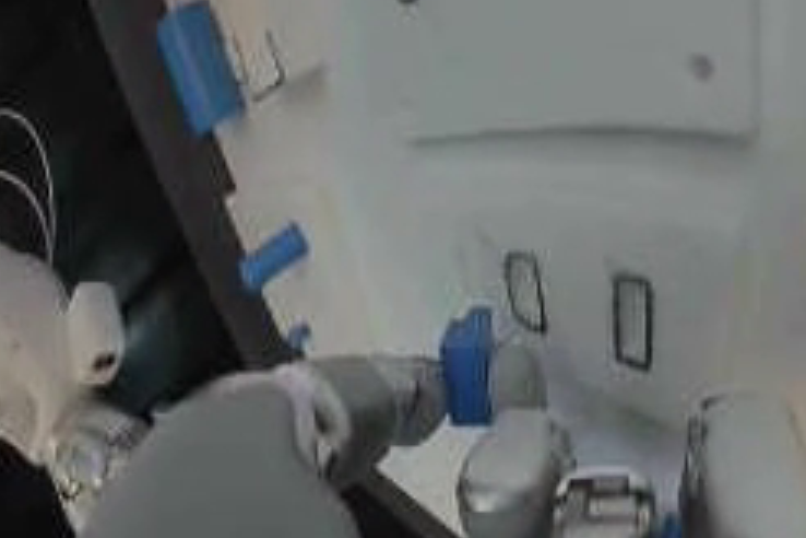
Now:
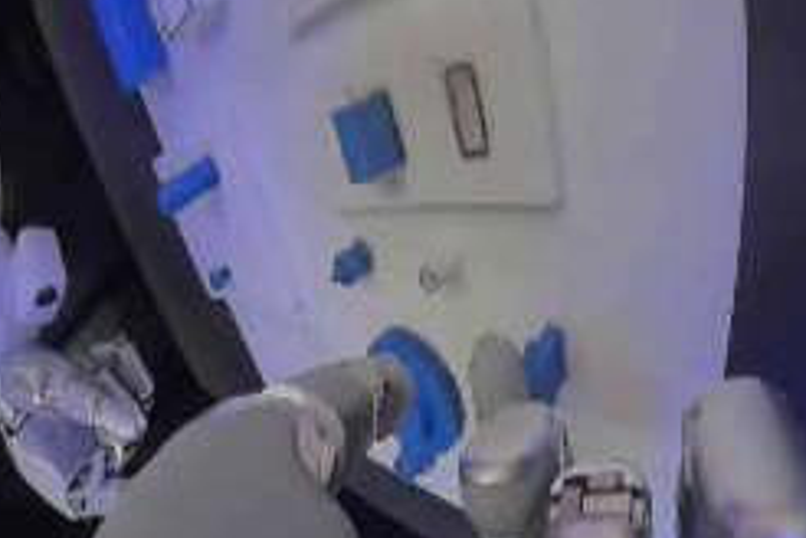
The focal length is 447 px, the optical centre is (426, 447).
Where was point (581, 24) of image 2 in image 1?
[783, 281]
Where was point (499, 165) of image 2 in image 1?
[657, 383]
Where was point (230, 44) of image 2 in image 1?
[328, 119]
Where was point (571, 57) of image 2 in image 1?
[763, 308]
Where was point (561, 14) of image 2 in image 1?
[763, 262]
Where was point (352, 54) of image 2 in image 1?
[492, 195]
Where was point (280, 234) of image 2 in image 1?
[375, 322]
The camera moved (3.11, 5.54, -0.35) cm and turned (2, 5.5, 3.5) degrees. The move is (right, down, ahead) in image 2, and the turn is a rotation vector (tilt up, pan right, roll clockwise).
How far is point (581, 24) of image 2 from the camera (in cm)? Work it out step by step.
Match in image 1: (783, 281)
Lens distortion: too large to triangulate
Estimated depth: about 9.2 cm
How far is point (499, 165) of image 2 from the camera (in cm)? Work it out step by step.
Match in image 1: (657, 383)
Lens distortion: too large to triangulate
Estimated depth: about 12.6 cm
